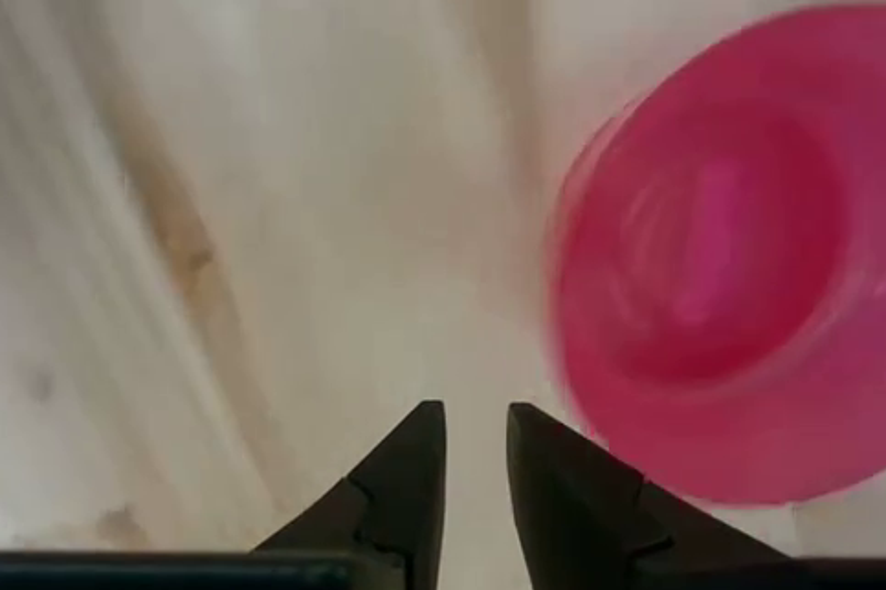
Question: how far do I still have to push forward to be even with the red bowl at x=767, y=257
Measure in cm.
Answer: about 8 centimeters

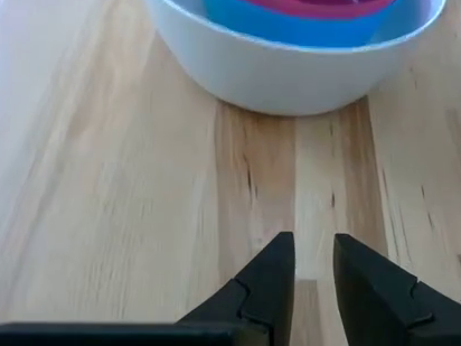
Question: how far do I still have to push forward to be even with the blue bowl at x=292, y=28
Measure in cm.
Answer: about 8 centimeters

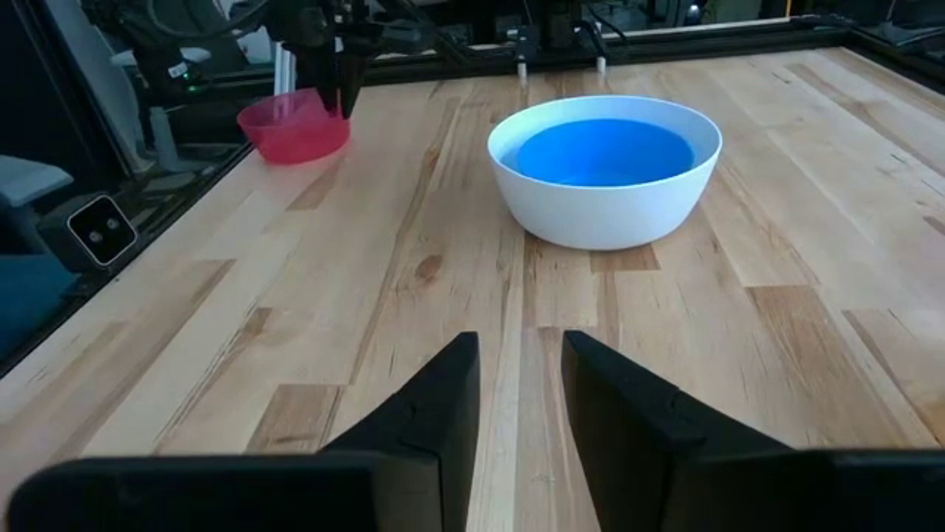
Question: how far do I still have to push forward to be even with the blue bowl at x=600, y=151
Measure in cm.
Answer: about 30 centimeters

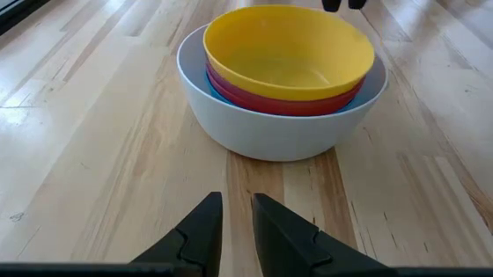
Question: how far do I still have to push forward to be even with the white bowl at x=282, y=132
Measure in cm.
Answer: about 8 centimeters

